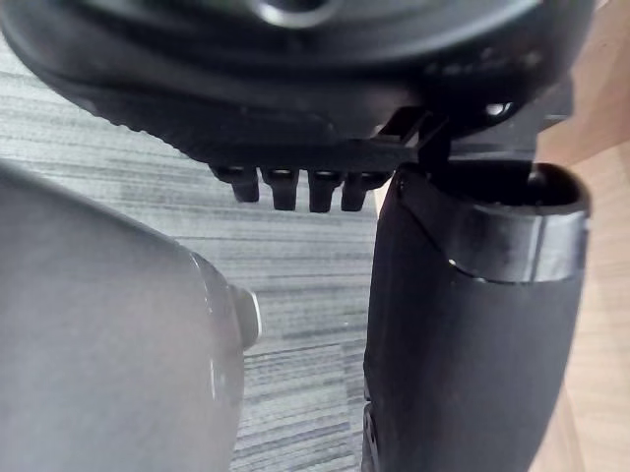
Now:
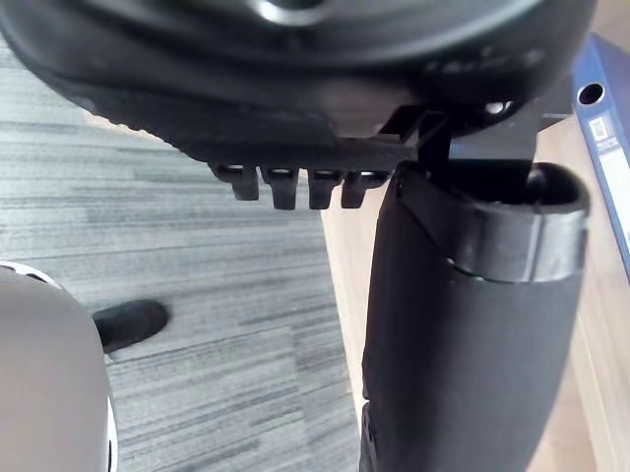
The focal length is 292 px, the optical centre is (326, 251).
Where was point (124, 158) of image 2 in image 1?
hidden
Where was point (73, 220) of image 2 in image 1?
[105, 195]
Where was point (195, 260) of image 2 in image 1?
[238, 255]
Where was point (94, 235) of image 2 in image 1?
[128, 214]
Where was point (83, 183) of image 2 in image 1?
[122, 155]
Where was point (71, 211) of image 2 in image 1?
[104, 185]
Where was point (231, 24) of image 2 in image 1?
on the gripper
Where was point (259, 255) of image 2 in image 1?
[309, 256]
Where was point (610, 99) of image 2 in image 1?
out of view
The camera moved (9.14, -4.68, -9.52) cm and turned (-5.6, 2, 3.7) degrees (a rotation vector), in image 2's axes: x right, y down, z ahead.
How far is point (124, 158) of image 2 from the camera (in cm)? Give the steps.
In image 1: hidden, so can't triangulate
Estimated depth: about 54.4 cm
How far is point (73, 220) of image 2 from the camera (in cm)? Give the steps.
In image 1: (105, 195)
Lens distortion: small
Without the rotation = (105, 195) rotated by (5.6, -2, -3.7) degrees = (79, 178)
Shift in y = 178 - 220 = -42 px
Pixels from centre = 178 - 251 = -73 px
Depth = (focal length * move down - pixels from centre * move ahead) / shift = (292 * (-4.68) - (-73) * (-9.52)) / (-42) = (-1366.56 - 694.96) / (-42) = -2061.52 / (-42) = 49.1 cm
